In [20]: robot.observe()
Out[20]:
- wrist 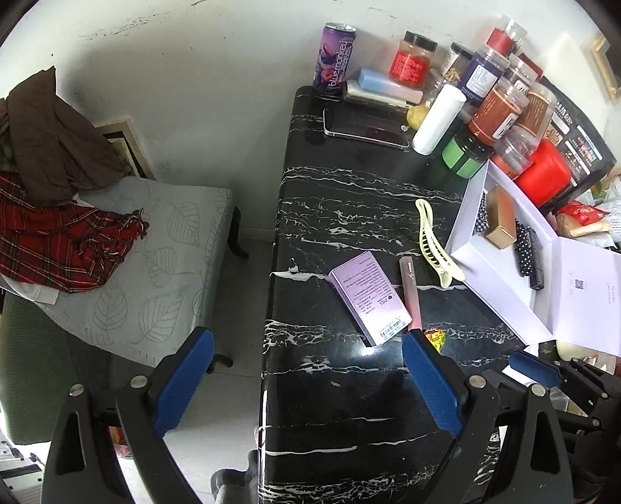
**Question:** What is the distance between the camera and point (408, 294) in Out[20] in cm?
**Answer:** 25.3

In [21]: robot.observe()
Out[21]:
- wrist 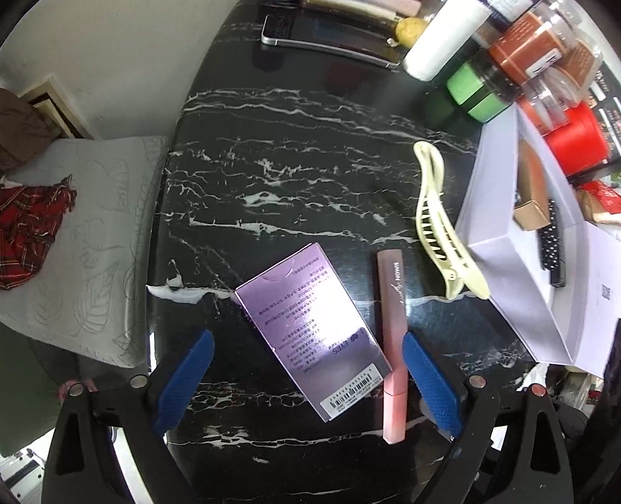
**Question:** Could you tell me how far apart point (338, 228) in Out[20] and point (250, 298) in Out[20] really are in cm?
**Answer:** 76.8

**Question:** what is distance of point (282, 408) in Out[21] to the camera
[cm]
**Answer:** 12.5

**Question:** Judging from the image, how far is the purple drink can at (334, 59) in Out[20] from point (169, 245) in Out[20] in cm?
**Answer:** 53.3

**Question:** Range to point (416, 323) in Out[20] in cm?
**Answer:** 24.1

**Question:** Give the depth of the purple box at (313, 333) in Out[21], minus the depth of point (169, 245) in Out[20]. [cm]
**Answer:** -40.8

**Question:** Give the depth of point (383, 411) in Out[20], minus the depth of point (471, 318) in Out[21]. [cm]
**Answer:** 4.2

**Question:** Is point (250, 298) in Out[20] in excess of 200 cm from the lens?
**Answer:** no

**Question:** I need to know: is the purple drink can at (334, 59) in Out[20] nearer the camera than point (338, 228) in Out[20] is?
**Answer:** no

